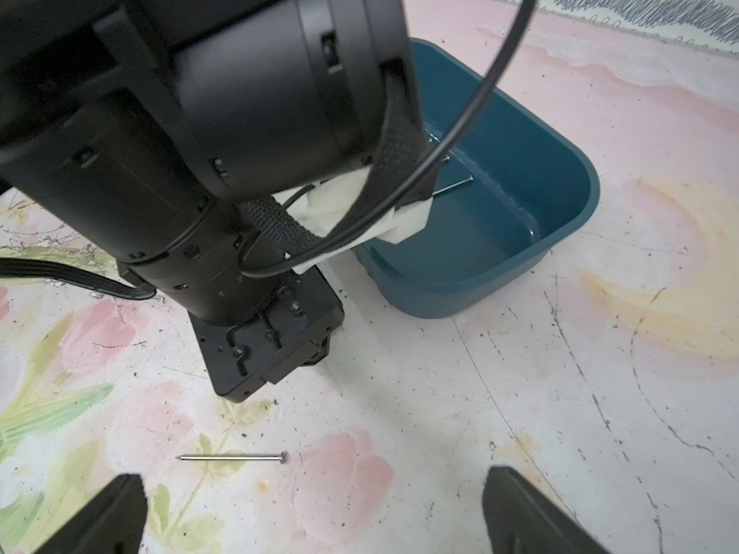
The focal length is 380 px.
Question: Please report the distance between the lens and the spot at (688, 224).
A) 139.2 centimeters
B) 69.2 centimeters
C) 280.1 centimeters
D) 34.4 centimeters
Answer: D

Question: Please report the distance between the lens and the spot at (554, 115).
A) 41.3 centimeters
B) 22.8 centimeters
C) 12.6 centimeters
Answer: A

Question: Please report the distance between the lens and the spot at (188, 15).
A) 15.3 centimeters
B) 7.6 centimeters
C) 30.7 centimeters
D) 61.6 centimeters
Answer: B

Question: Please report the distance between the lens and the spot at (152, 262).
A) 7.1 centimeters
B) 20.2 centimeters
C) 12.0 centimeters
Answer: C

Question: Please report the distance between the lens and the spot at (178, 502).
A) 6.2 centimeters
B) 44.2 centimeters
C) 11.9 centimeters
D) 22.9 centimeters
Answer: D

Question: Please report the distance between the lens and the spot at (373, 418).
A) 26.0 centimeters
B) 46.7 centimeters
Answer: A

